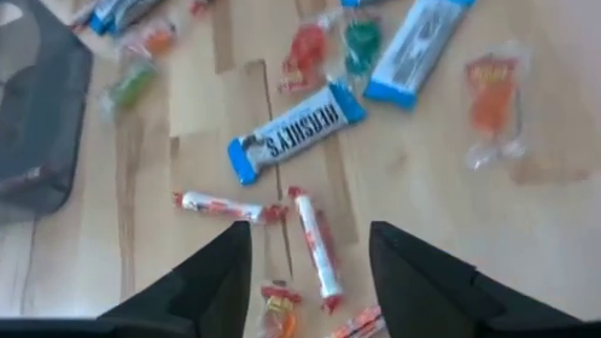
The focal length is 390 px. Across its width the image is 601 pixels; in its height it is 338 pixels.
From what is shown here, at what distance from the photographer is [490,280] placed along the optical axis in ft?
0.240

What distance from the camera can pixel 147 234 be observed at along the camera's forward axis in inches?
11.11

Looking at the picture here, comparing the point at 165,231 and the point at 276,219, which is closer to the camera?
the point at 276,219

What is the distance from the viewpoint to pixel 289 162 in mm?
264

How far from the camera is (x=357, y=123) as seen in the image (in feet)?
0.843

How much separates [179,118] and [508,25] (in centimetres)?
23.9

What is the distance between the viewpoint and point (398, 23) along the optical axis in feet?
0.893

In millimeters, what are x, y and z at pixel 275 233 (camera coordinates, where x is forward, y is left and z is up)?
(250, 16, -41)

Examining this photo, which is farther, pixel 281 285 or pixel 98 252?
pixel 98 252

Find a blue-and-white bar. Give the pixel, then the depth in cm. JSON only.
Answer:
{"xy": [297, 134], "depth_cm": 25.8}

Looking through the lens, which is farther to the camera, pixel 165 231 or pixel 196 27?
pixel 196 27

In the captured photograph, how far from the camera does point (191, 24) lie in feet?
1.129

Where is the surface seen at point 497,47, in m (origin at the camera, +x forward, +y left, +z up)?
(0.244, -0.120, 0.074)

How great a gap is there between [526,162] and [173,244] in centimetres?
22.6

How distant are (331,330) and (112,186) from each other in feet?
0.679

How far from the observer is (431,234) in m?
0.220

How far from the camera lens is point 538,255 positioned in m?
0.201

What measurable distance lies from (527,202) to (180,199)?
0.217m
